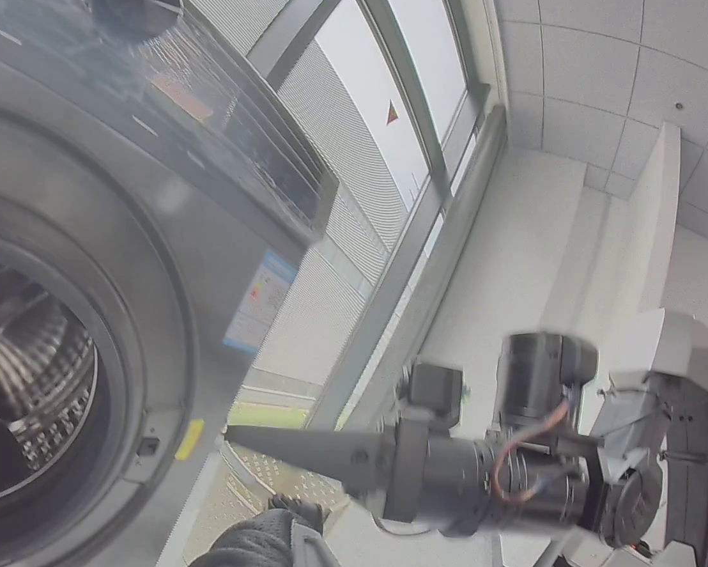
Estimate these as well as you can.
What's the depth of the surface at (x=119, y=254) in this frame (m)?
0.21m
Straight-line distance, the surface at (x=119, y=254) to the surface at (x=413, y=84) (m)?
1.84m
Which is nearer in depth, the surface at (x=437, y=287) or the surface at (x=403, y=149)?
the surface at (x=403, y=149)
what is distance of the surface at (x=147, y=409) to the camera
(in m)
0.27m
